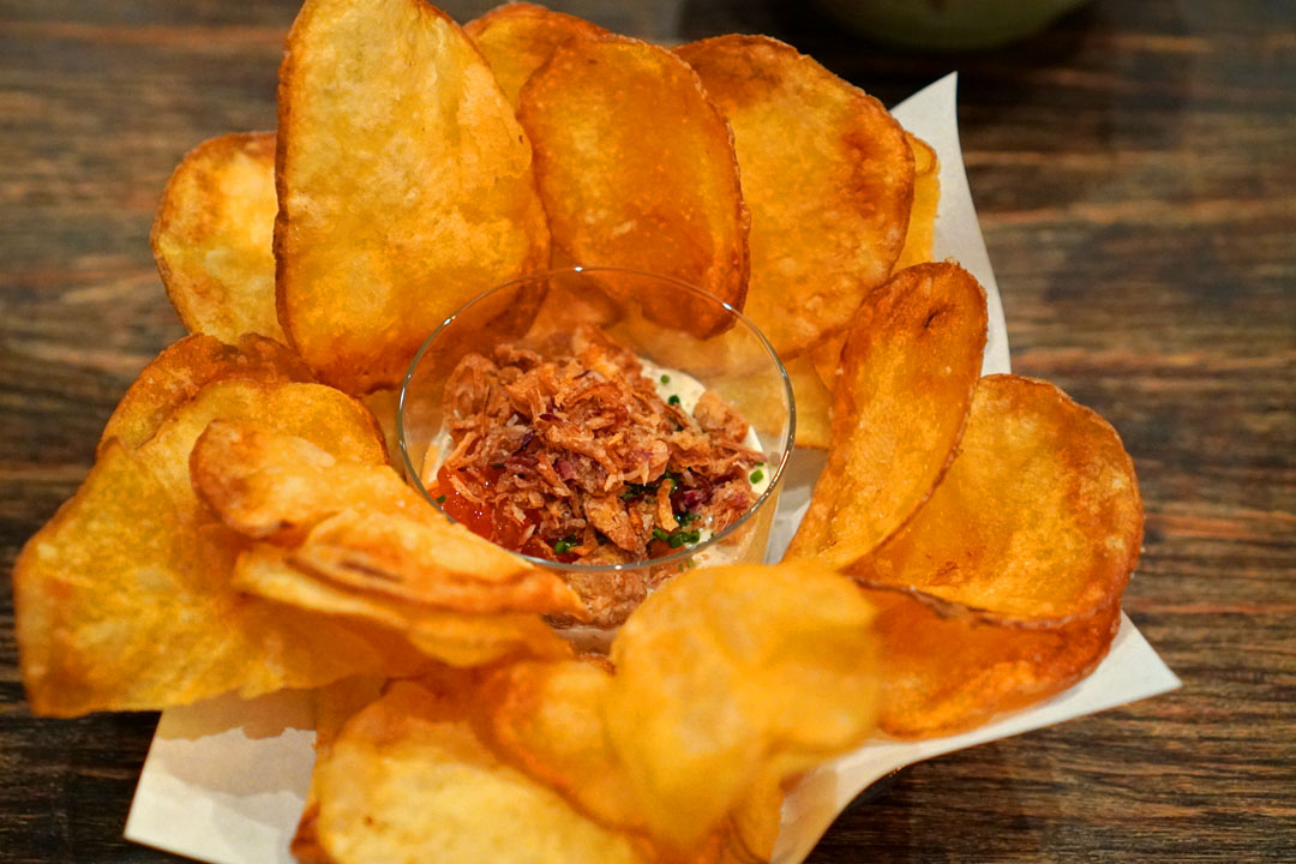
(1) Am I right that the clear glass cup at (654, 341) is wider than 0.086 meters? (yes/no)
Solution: no
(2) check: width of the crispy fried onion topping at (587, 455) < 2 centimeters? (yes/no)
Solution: no
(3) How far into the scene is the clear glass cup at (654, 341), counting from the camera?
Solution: about 31.8 centimeters
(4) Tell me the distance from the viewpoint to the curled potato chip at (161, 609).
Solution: about 24.5 centimeters
